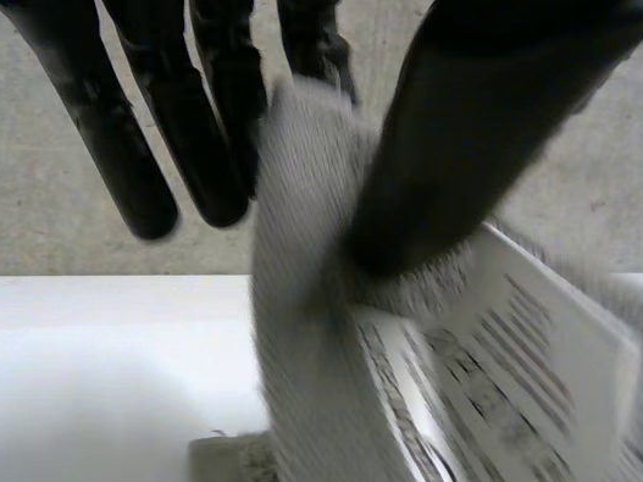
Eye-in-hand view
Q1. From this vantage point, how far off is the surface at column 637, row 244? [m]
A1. Its depth is about 0.818 m.

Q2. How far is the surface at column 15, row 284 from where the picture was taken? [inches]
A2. 15.7 in.

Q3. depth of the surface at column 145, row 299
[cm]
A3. Looks like 39.6 cm.

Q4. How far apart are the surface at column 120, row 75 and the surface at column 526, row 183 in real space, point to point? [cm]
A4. They're about 54.4 cm apart.

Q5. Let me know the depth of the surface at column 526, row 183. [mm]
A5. Depth: 688 mm.

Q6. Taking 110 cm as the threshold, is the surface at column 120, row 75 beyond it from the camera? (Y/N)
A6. N

